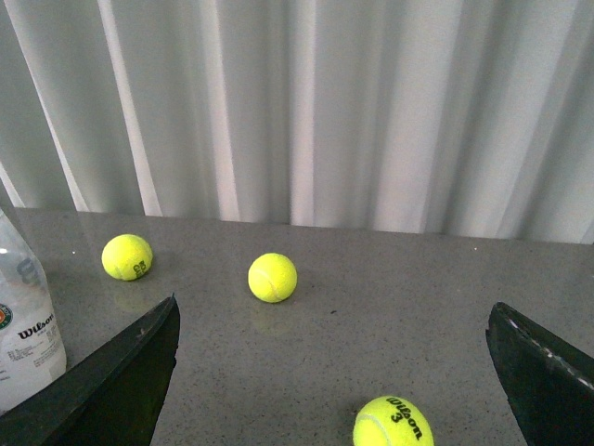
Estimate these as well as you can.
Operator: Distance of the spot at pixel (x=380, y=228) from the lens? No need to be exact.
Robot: around 72 cm
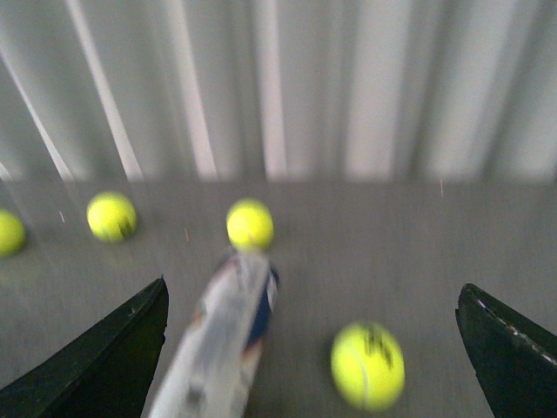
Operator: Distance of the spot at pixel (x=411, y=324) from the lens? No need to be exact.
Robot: around 41 cm
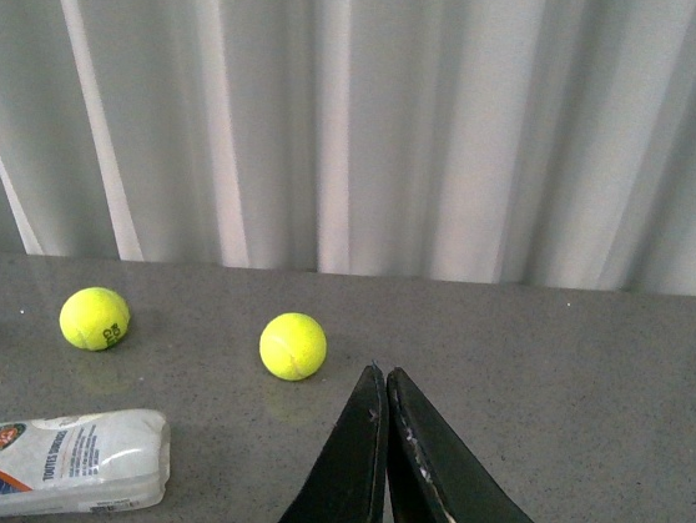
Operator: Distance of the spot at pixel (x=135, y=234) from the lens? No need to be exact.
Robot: around 69 cm
